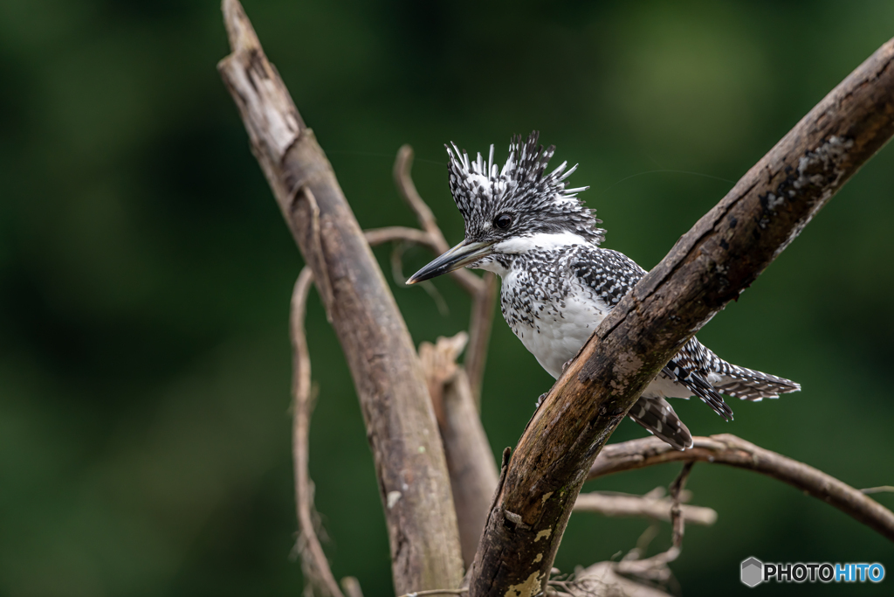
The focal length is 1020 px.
Operator: How far off is the bird from whoever took this picture? Give it in centimeters.
Robot: 81 centimetres
Operator: To grasp the bird, what opening width is needed? Give it in centimeters.
Robot: 11 centimetres
